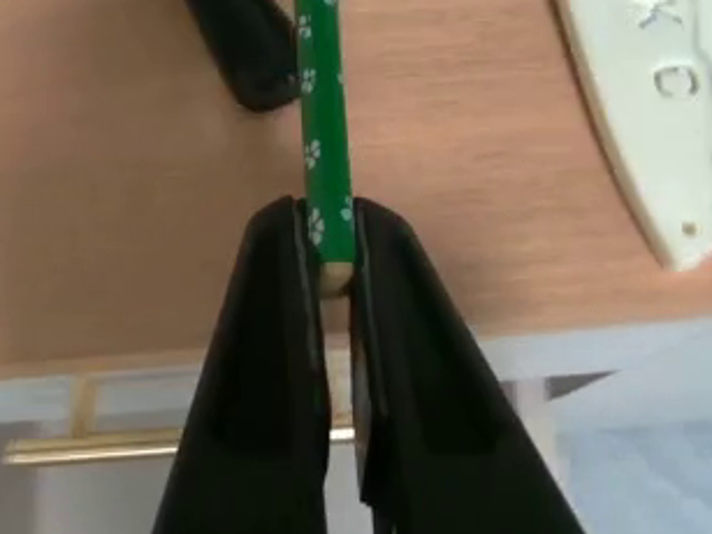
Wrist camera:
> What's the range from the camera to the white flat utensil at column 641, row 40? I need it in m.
0.194 metres.
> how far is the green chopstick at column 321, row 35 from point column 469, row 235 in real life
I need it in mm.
75 millimetres.
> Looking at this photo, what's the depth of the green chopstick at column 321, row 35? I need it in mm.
129 millimetres.
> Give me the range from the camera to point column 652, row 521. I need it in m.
0.930 metres.
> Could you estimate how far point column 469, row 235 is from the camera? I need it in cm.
18.7 centimetres.
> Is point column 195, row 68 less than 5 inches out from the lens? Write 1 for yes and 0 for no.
0
